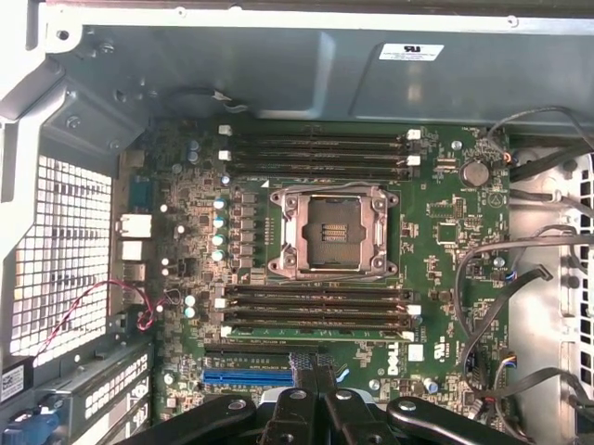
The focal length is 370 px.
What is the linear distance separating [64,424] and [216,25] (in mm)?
209

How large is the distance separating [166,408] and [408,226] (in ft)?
0.811

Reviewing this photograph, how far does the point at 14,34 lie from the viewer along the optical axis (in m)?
0.153

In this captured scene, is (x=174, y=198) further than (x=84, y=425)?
Yes

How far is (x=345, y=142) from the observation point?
299mm

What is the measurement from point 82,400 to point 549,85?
0.330 meters

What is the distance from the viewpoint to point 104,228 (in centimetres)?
25.7

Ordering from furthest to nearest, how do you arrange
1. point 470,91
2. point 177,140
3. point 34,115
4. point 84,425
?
point 177,140 > point 470,91 > point 84,425 > point 34,115

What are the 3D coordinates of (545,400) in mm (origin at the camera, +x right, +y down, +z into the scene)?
(210, 146, 305)

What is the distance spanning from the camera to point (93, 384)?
208mm

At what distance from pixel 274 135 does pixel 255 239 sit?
0.087 metres

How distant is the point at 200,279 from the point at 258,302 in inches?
2.03

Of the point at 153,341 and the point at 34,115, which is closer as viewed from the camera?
the point at 34,115

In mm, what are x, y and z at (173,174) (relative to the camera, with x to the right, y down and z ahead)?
(-102, -43, 303)

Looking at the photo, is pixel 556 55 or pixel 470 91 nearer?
pixel 556 55

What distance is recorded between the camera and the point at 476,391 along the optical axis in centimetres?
28.3

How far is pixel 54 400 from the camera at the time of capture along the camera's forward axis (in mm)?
187

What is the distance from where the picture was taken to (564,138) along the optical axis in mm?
312

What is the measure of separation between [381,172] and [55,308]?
0.243 metres

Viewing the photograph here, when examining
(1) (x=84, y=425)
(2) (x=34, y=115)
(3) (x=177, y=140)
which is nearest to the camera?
(2) (x=34, y=115)

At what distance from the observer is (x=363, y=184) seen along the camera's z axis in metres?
0.294

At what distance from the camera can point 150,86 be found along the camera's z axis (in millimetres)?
241

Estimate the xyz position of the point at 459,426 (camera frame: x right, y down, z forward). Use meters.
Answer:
(0.039, 0.047, 0.085)
